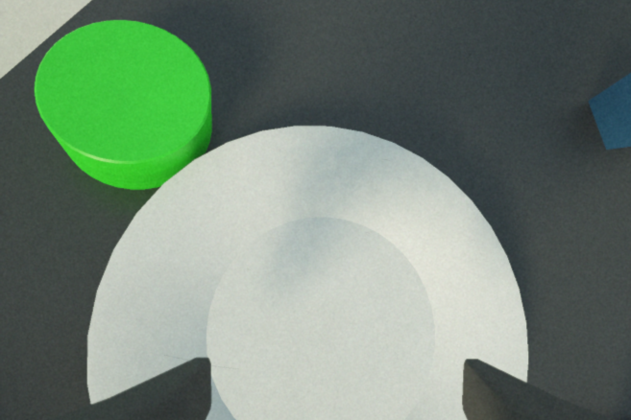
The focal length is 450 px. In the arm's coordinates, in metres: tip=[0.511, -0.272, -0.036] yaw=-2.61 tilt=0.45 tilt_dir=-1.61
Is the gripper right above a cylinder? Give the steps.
Cylinder: at (126, 102)
Going straight down, the gripper lands at: (311, 375)
Offset right in the image ≈ -0.068 m
Offset up in the image ≈ 0.086 m
Image right, in the arm's axes = (cos(yaw), sin(yaw)) = (cos(-2.61), sin(-2.61)) = (-0.862, -0.507)
Image up, in the arm's axes = (-sin(yaw), cos(yaw)) = (0.507, -0.862)
Move = offset right * image right + offset up * image up = -0.068 * (-0.862, -0.507) + 0.086 * (0.507, -0.862) = (0.102, -0.040) m
New position = tip + move = (0.511, -0.272) + (0.102, -0.040) = (0.613, -0.312) m
Length of the move = sqrt(0.102^2 + (-0.040)^2) = 0.110 m
Lined up (within 0.02 m)? 0.110 >= 0.02, so no
